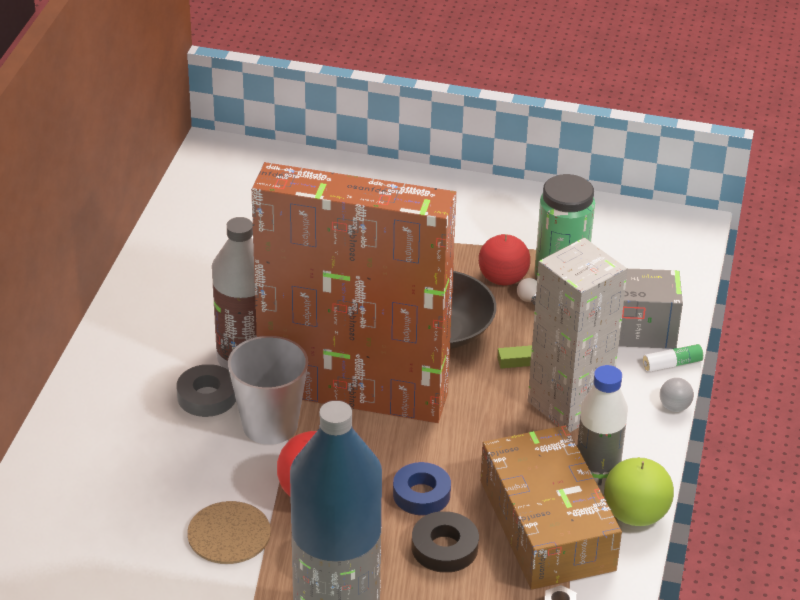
<question>Width of the box at (574, 328) please.</question>
<answer>About 0.3 feet, judging by the image.</answer>
<question>Determine whether the roll of tape at (423, 477) is narrower than 0.14 feet. Write 1 for yes and 0 for no.</question>
<answer>0</answer>
<question>Between the bottle at (336, 513) and the box at (574, 328), how far is it?</question>
<answer>That's roughly 1.4 feet.</answer>
<question>how long is the box at (574, 328)</question>
<answer>Around 0.7 feet long.</answer>
